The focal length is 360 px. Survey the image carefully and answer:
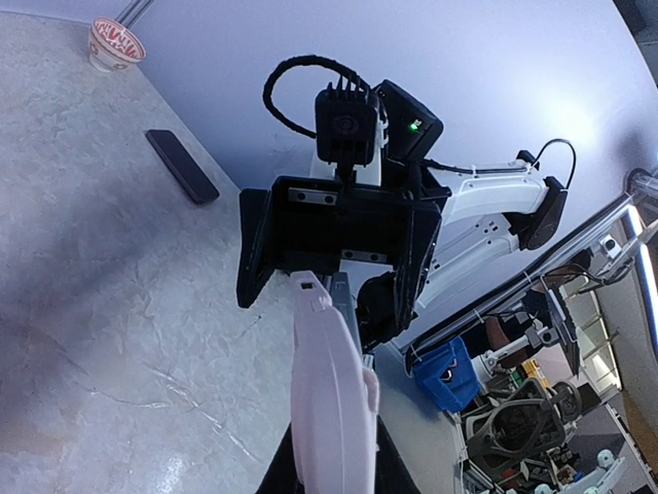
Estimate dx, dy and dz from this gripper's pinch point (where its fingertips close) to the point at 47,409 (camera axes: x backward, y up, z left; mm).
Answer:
(-83, -59, 193)

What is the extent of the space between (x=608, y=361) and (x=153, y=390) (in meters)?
6.226

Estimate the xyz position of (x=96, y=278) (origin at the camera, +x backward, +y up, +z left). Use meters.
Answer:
(-0.282, -0.028, 0.212)

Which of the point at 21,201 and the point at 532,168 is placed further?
the point at 532,168

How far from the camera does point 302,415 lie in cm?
5.8

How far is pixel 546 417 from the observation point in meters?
1.733

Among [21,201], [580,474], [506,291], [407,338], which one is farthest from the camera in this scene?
[580,474]

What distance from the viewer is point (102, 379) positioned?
23.1 centimetres

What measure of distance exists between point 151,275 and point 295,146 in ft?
1.440

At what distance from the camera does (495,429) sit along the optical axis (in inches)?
76.48

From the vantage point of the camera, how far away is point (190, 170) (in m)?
0.525

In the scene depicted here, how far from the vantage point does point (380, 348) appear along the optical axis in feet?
2.492

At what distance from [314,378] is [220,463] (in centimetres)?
28.6

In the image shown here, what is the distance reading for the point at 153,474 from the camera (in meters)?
0.214

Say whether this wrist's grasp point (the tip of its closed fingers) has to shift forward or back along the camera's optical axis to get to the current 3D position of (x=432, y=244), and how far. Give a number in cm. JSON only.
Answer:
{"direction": "forward", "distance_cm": 12.2}

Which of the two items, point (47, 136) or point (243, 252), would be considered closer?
point (243, 252)

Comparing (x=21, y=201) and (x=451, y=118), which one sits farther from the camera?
(x=451, y=118)

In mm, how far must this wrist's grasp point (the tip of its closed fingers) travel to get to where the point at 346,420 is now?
45

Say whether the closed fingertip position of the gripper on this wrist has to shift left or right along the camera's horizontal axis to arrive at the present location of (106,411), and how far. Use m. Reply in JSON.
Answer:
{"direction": "left", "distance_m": 0.169}

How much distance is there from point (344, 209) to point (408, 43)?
532mm

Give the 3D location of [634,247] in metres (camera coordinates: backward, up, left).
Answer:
(-0.623, 0.001, -0.694)

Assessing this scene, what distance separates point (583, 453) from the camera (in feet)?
8.019

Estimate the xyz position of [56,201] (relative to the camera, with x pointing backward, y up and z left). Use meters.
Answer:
(-0.280, 0.045, 0.265)

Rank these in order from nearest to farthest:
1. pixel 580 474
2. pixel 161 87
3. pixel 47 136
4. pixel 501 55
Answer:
pixel 47 136 < pixel 501 55 < pixel 161 87 < pixel 580 474

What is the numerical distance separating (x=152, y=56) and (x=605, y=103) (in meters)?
0.997

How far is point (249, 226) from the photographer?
22.0cm

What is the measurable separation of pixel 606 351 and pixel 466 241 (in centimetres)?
584.6
